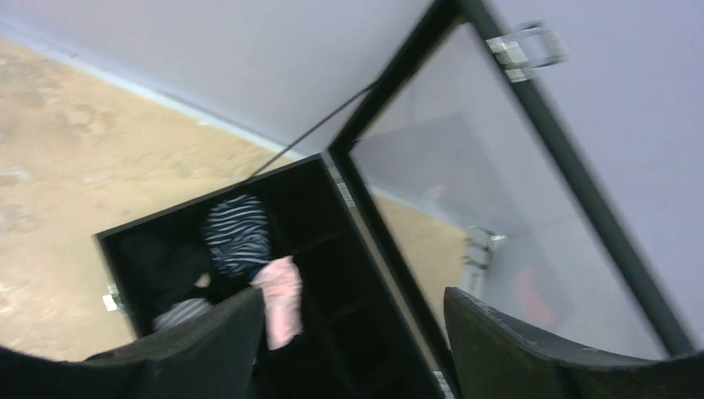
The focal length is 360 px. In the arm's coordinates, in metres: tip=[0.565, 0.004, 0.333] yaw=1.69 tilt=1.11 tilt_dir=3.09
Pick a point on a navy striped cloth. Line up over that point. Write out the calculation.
Navy striped cloth: pixel (236, 226)
Where the gripper would land: (266, 322)
Gap right in the picture: about -0.046 m
Gap up in the picture: about 0.097 m
Picture right, in the arm's axes = (cos(yaw), sin(yaw)) = (cos(1.69), sin(1.69)) = (-0.119, 0.993)
Picture up, in the arm's axes = (-sin(yaw), cos(yaw)) = (-0.993, -0.119)
Move = gap right * picture right + gap up * picture up = -0.046 * (-0.119, 0.993) + 0.097 * (-0.993, -0.119) = (-0.091, -0.057) m
Goal = tip + move = (0.565, 0.004) + (-0.091, -0.057) = (0.474, -0.053) m
Distance to move = sqrt((-0.091)^2 + (-0.057)^2) = 0.107 m
Lined up already (within 0.02 m)? 0.107 >= 0.02, so no
